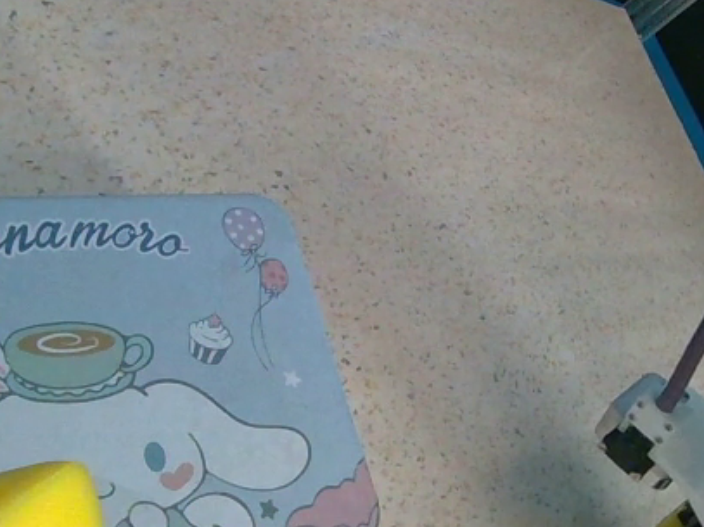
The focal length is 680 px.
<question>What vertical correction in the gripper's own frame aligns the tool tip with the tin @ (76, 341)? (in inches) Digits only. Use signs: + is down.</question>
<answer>1.3</answer>
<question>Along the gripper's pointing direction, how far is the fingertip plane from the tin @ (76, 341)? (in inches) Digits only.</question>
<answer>3.4</answer>
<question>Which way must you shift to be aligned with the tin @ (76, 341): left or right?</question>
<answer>left</answer>
